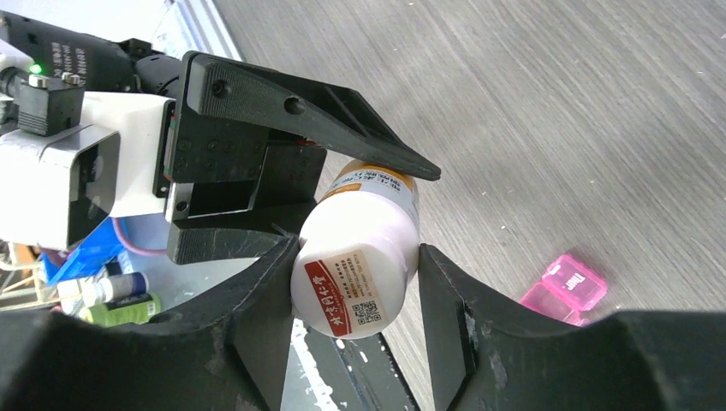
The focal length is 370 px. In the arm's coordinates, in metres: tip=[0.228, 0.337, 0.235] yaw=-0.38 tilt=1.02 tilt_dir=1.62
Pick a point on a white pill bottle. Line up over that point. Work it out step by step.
White pill bottle: at (356, 263)
Spot straight below the gripper: (497, 227)
Error right in the image ≈ 0.016 m (measured in the arm's xy plane; from this camera angle, the point appears left of the landing spot)
Error up in the image ≈ -0.001 m
Image right, in the arm's axes = (cos(yaw), sin(yaw)) = (cos(-0.38), sin(-0.38)) = (0.929, -0.371)
Image up, in the arm's axes = (-sin(yaw), cos(yaw)) = (0.371, 0.929)
Move = error right × image right + error up × image up = 0.016 × (0.929, -0.371) + (-0.001) × (0.371, 0.929) = (0.014, -0.007) m
Goal = tip + move = (0.228, 0.337) + (0.014, -0.007) = (0.242, 0.330) m
Length of the move = √(0.014² + (-0.007)²) = 0.016 m
Lined up before the move (within 0.02 m)? 0.016 < 0.02, so yes
